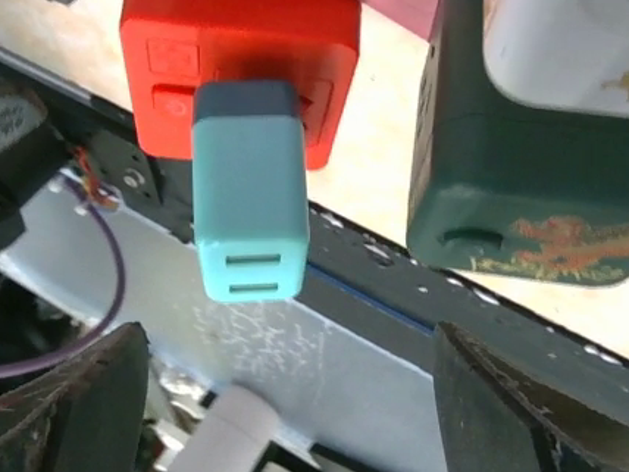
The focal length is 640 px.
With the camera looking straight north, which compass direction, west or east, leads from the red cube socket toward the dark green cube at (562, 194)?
East
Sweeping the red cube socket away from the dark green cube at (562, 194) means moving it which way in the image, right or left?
Left
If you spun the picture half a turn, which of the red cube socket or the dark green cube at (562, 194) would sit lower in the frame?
The red cube socket
